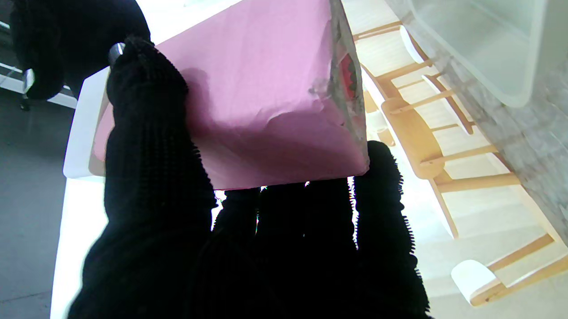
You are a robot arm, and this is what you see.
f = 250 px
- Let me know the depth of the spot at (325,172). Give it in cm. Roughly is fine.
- ~9 cm
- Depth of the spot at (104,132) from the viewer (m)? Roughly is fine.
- ~0.13 m
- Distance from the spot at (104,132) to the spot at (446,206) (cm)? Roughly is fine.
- ~43 cm
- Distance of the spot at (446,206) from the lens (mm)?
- ~373 mm
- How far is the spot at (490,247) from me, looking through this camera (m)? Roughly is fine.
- ~0.34 m
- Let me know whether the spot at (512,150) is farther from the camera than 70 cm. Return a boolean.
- false
